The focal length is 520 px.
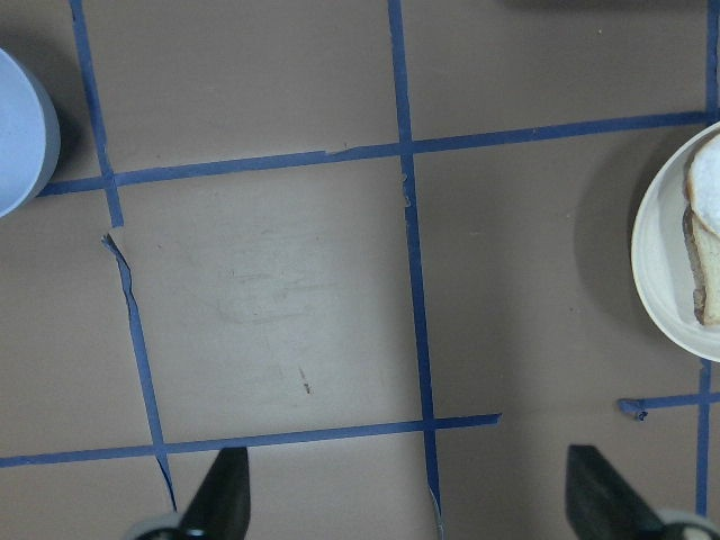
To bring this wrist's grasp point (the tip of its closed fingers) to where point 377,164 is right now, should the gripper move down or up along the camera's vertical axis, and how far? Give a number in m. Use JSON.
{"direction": "up", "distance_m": 0.144}

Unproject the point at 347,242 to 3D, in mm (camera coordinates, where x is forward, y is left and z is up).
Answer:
(433, 13, 25)

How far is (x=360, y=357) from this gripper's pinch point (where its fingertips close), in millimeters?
293

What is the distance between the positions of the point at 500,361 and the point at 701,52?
290 millimetres

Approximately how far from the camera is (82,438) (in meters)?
0.469

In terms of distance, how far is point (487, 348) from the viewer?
17.68 inches

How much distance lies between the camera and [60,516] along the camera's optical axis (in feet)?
1.591

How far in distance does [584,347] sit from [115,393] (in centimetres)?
41.1

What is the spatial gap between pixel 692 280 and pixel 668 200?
0.228ft

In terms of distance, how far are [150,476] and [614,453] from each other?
1.380 ft

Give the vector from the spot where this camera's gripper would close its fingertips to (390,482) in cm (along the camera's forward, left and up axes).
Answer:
(31.4, -1.3, -13.4)

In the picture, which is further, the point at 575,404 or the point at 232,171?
the point at 575,404

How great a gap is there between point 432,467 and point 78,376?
0.325m

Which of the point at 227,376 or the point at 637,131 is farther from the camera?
the point at 227,376

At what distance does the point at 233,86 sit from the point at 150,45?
70 millimetres

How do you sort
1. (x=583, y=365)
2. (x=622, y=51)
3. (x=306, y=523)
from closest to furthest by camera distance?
(x=622, y=51)
(x=583, y=365)
(x=306, y=523)

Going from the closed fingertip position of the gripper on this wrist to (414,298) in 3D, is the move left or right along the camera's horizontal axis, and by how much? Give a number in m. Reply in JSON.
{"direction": "right", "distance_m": 0.031}

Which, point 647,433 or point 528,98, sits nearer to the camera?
point 528,98

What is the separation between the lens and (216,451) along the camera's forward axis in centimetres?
47.1

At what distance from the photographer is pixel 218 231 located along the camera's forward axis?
432 millimetres

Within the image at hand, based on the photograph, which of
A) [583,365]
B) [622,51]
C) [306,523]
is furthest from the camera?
[306,523]

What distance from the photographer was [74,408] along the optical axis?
46.4 centimetres

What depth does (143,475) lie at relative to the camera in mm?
476

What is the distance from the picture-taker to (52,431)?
0.468 metres

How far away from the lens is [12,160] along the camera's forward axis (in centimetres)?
41.7

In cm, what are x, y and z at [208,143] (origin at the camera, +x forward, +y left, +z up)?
(41.8, 12.4, 10.3)

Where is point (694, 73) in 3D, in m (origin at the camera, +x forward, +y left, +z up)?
(0.403, -0.257, 0.154)
